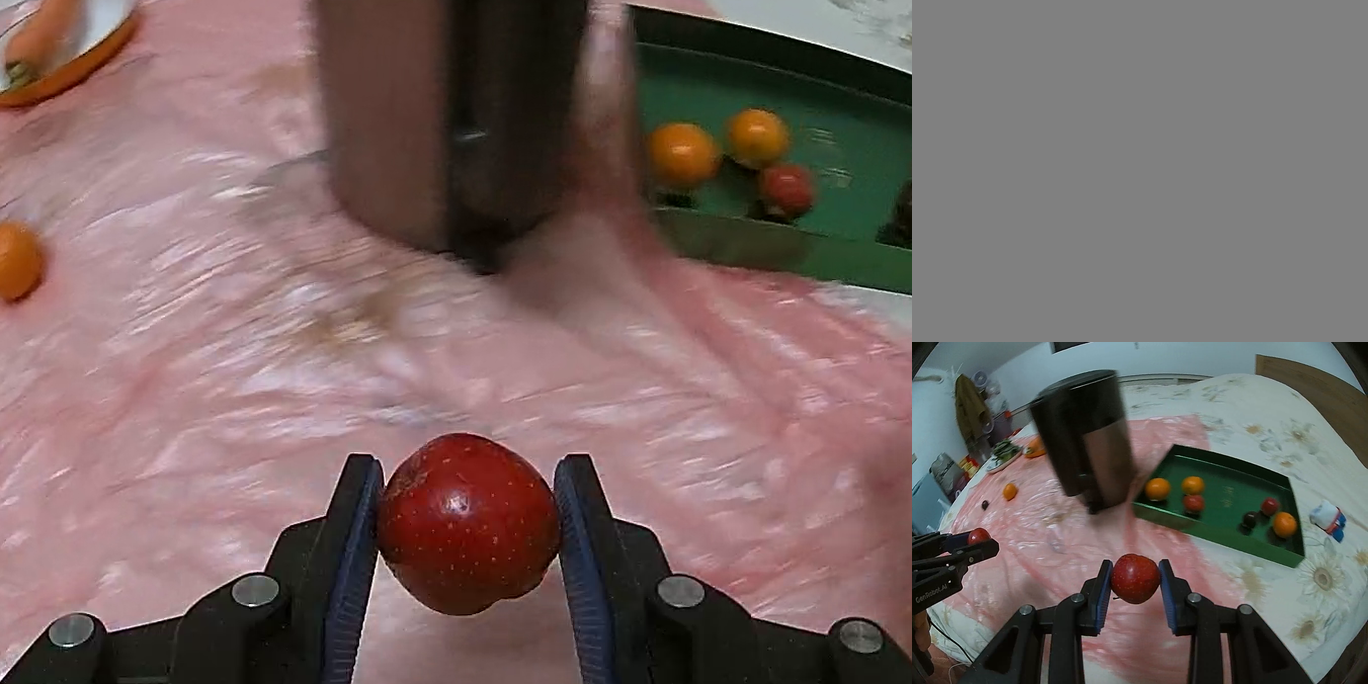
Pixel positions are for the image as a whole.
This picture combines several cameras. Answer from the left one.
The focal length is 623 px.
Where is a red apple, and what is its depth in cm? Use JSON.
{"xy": [468, 522], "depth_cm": 9.7}
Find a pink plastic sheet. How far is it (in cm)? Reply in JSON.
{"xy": [105, 440], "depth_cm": 23.3}
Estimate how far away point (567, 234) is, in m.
0.320
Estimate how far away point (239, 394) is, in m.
0.248
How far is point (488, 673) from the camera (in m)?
0.181
